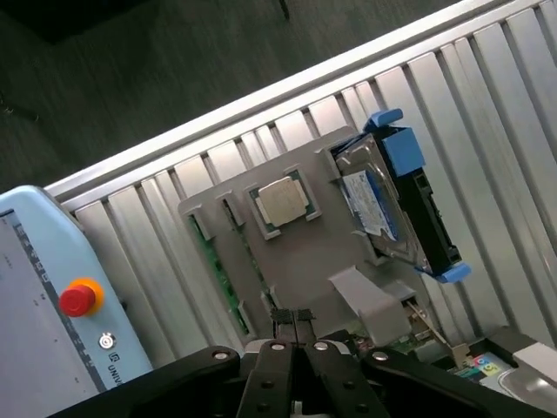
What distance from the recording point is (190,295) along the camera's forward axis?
1.243ft

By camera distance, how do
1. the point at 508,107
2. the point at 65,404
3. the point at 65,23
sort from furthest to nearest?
the point at 65,23
the point at 508,107
the point at 65,404

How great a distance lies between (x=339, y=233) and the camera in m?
0.371

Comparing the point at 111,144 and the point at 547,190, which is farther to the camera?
the point at 111,144

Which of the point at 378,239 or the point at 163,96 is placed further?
the point at 163,96

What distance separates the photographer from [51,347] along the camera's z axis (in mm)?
343

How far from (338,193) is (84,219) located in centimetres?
27.7

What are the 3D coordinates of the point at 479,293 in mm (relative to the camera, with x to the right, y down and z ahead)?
(227, 91, 383)

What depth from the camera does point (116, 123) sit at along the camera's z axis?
47.31 inches

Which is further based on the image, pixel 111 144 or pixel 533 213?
pixel 111 144

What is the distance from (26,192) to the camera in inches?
12.91

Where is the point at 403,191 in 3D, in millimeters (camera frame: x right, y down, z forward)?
(81, -14, 221)

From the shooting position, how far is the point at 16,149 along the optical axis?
3.931 feet

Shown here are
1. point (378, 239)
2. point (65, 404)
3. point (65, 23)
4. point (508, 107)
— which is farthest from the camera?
point (65, 23)

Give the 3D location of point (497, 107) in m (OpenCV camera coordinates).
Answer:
(0.245, -0.118, 0.379)

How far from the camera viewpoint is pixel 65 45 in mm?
1197

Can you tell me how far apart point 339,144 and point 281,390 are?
276 mm

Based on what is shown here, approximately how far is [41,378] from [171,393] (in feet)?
1.182

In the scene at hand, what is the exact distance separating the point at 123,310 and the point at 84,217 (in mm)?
111

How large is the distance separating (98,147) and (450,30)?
3.828 ft

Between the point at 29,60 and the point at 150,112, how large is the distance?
0.465m

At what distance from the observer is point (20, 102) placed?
1197 mm

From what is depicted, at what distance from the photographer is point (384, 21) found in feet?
4.020
